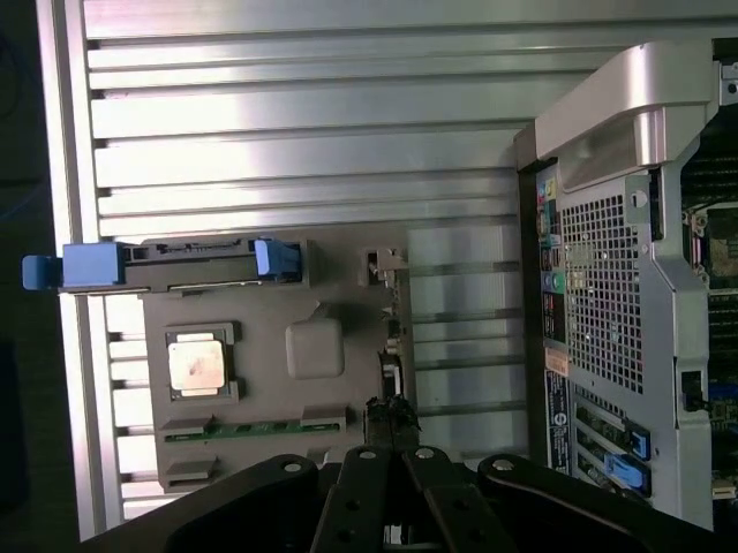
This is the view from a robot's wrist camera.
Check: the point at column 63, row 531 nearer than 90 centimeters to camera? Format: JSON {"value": false}
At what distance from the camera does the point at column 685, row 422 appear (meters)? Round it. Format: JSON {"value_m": 0.22}
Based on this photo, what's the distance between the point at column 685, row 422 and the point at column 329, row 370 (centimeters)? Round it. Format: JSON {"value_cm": 18}
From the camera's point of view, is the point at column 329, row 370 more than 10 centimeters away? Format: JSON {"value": true}
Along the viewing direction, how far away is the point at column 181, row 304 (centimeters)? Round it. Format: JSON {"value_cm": 37}
